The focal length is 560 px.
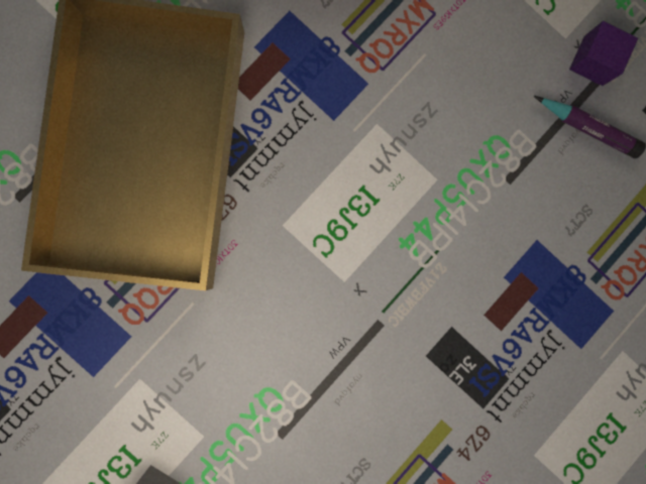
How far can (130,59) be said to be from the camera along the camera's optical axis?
539 mm

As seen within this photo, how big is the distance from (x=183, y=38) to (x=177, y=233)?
18.6 centimetres

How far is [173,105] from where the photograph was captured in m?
0.54

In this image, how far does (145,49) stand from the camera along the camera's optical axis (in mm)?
540

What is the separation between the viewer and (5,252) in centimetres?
53.1

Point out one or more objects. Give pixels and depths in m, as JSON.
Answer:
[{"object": "block", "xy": [604, 53], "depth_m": 0.517}, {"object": "marker", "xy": [596, 128], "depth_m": 0.536}, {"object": "tray", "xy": [134, 143], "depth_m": 0.536}]

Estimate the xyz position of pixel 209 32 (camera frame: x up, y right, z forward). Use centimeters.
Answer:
(20.0, -10.8, 54.2)

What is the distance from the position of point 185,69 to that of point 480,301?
1.187 feet

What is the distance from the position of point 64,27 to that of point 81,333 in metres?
0.28

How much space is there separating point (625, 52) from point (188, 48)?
1.354 ft

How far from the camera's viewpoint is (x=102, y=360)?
1.738 feet

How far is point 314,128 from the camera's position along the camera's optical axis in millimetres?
545

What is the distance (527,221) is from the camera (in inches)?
21.54

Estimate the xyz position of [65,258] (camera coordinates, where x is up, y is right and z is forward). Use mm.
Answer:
(-15, -238, 530)

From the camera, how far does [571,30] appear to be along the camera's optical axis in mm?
556
